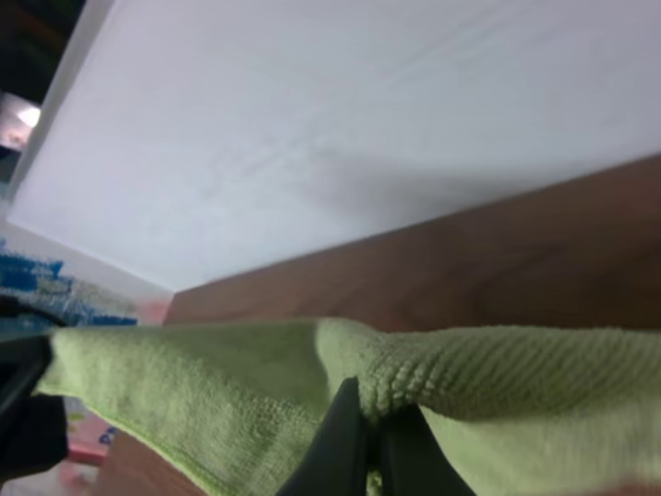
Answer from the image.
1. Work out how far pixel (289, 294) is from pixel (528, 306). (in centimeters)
I'd say 37.0 cm.
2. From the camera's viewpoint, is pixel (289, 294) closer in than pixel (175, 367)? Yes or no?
no
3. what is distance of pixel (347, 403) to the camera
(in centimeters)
Around 7.9 cm.
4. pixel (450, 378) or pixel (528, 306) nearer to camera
Closer: pixel (450, 378)
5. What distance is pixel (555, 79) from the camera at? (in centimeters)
Maybe 33.2 cm.
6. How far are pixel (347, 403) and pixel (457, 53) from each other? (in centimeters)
The distance is about 33.9 cm.
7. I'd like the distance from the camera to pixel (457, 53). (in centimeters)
34.7 cm from the camera.
